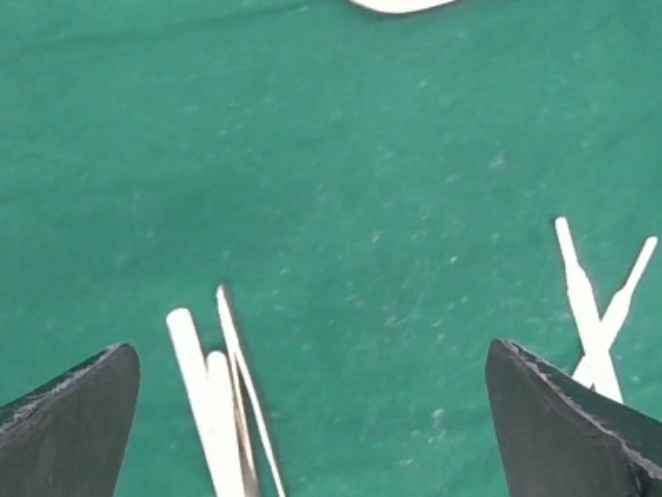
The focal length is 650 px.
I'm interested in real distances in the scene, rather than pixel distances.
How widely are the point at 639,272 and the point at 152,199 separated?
21.8 cm

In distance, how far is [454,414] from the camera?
29.3 centimetres

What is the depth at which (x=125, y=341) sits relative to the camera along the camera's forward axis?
27.5cm

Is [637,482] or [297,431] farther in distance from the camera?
[297,431]

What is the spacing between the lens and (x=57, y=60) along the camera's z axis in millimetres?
257

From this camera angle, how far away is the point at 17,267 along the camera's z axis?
0.266m

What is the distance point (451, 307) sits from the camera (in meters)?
0.287

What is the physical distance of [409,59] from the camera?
270 mm

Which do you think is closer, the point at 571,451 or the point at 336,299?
the point at 571,451

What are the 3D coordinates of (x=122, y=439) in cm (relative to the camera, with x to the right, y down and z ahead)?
(-4.4, 4.0, 13.9)

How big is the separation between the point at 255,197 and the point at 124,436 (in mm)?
147

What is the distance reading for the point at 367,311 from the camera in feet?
0.928

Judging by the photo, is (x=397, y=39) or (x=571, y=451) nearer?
(x=571, y=451)

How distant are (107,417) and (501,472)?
221 mm

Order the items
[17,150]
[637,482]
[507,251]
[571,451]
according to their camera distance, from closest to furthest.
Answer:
[637,482]
[571,451]
[17,150]
[507,251]

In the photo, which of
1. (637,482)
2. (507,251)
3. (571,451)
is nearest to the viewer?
(637,482)

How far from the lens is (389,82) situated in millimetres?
270

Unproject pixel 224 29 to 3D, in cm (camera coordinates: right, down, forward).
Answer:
(-4.3, -8.8, 26.1)

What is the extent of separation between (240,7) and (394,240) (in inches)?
4.51

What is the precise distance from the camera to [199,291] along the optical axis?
0.275 metres

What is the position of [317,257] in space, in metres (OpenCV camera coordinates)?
(-0.006, 0.004, 0.278)

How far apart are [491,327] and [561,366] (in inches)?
1.54

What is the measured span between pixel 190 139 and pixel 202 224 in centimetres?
3.5
